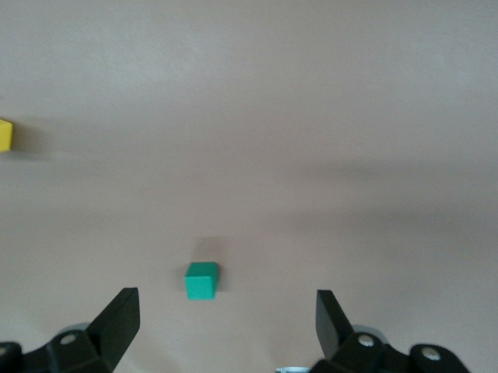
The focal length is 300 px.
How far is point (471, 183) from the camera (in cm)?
50.7
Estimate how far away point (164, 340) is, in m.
0.633
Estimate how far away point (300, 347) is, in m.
0.624
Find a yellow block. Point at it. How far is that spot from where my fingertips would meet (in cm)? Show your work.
Where the fingertips would meet: at (231, 297), depth ≈ 16.4 cm
Yellow block: at (5, 127), depth ≈ 49.9 cm
Ahead = object depth − fingertip depth = 49.9 − 16.4 = 33.5 cm
Right of the fingertips ≈ -39.9 cm
Down from the fingertips ≈ -16.0 cm
Total distance = √(ahead² + right² + down²) = √(33.5² + (-39.9)² + (-16.0)²) = 54.5 cm
